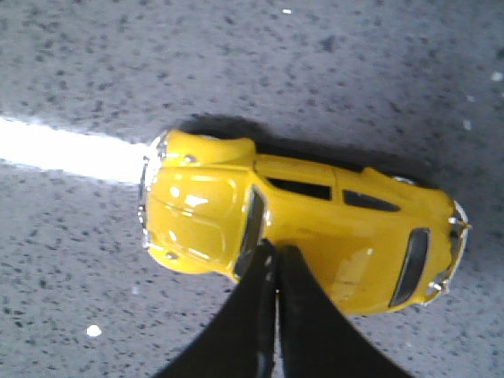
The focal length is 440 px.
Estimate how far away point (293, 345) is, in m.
0.072
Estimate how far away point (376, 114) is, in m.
0.157
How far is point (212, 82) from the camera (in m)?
0.155
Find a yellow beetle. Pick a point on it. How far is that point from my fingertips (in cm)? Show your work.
Where the fingertips would meet: pixel (282, 278), depth ~ 11.7 cm
Yellow beetle: pixel (380, 239), depth ~ 12.8 cm
Ahead = object depth - fingertip depth = 12.8 - 11.7 = 1.1 cm
Right of the fingertips ~ 2.9 cm
Down from the fingertips ~ -0.8 cm
Total distance = sqrt(ahead**2 + right**2 + down**2) = sqrt(1.1**2 + 2.9**2 + (-0.8)**2) = 3.2 cm
